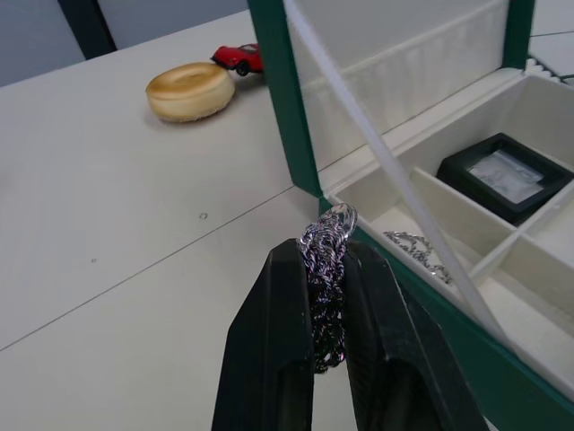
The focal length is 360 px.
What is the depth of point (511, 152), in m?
0.286
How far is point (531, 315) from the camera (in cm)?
21.0
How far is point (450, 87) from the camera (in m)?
0.271
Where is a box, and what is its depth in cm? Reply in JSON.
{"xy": [431, 67], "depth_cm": 25.2}
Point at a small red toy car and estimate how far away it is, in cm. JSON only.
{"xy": [244, 58], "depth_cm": 41.6}
